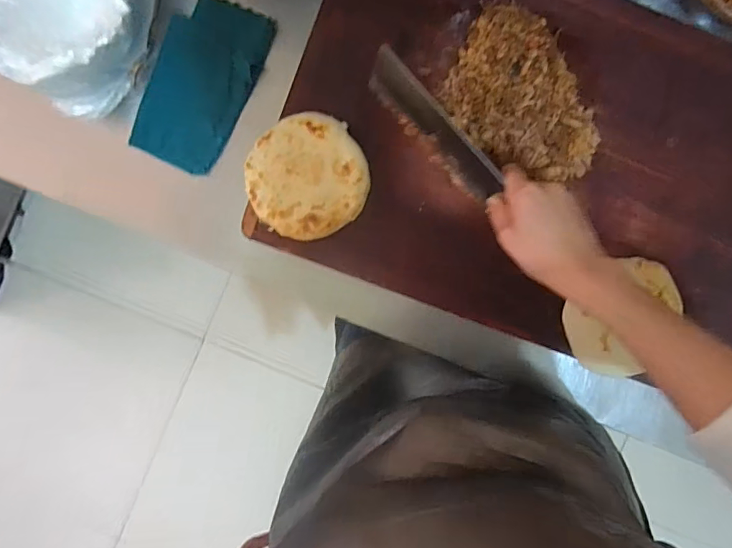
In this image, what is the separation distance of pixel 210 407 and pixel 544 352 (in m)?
1.127

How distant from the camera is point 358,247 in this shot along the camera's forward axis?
54.4 cm

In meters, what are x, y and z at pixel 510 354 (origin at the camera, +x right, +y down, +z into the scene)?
(0.172, 0.093, 0.567)

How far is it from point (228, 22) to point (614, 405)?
1.967ft

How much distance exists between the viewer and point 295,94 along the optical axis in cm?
52.2

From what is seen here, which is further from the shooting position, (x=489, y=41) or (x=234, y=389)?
(x=234, y=389)

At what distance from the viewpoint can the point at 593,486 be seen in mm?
380

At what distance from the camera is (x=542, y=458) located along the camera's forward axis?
15.20 inches

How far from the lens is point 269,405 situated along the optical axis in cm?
141.9

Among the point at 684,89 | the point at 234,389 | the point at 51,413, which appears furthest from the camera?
the point at 51,413

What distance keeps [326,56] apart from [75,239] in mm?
1102

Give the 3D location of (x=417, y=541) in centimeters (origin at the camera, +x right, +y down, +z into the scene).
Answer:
(3.0, 14.3, 27.5)

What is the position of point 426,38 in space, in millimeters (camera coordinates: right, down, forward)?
(65, -250, 498)

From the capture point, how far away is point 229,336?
1.423 m

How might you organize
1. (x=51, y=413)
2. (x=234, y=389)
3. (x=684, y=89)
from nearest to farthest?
(x=684, y=89)
(x=234, y=389)
(x=51, y=413)

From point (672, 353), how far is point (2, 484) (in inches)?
71.43

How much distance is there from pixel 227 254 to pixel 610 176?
41.91 inches

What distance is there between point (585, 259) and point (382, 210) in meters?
0.234

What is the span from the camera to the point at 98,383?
1600mm

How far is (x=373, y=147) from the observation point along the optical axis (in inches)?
20.63

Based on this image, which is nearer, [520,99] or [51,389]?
[520,99]

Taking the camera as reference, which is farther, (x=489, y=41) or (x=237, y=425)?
(x=237, y=425)

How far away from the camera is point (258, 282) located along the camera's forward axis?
1364mm
